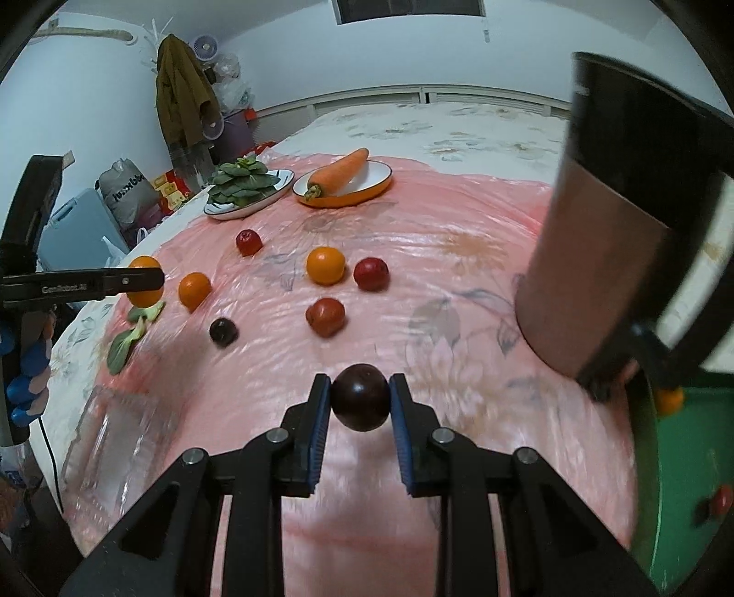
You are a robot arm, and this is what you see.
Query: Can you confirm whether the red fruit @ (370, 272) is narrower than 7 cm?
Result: Yes.
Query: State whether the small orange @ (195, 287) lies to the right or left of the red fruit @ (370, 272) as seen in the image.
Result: left
